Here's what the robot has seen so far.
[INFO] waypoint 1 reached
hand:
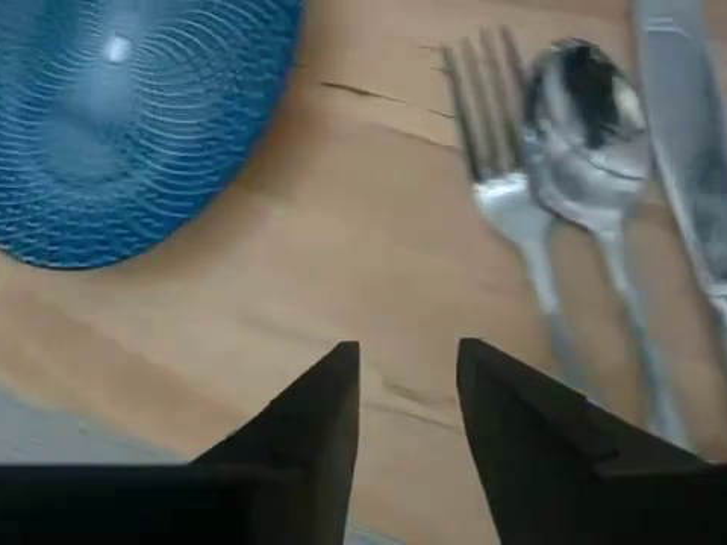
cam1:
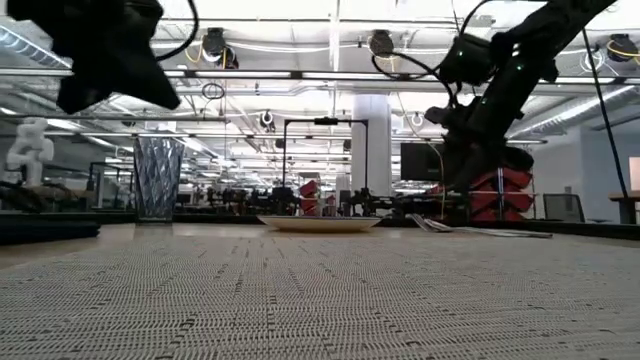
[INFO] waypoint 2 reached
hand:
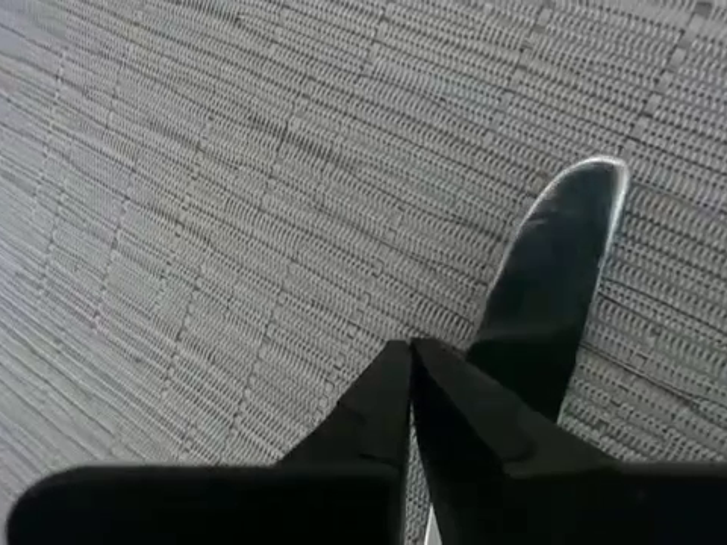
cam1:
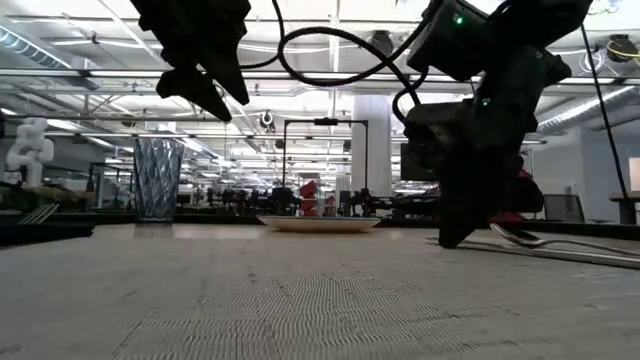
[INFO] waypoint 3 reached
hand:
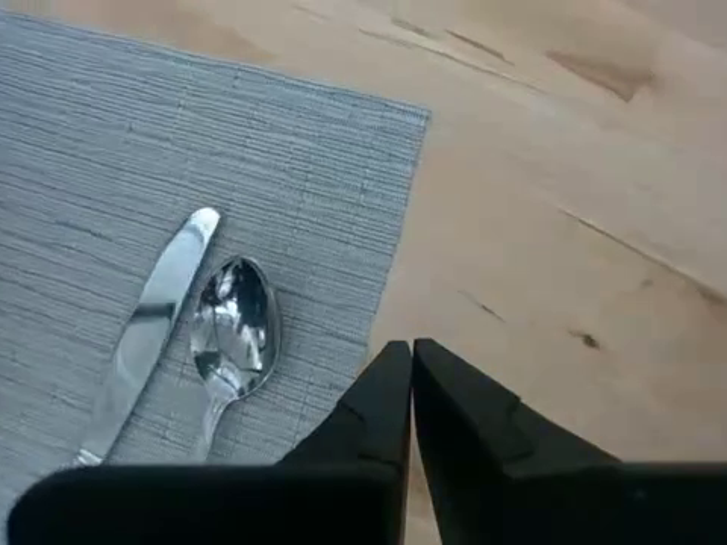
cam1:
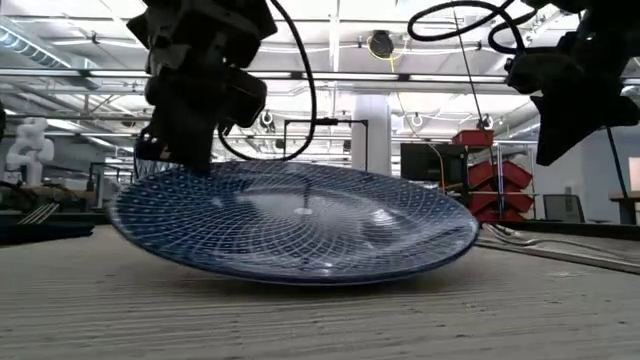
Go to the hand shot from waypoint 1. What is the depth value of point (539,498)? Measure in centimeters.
6.8
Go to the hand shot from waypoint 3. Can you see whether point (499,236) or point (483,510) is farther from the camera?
point (499,236)
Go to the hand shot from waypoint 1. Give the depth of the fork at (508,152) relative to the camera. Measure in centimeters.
18.0
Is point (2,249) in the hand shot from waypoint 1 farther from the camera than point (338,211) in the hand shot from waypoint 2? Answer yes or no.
yes
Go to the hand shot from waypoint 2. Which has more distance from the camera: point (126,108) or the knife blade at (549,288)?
point (126,108)
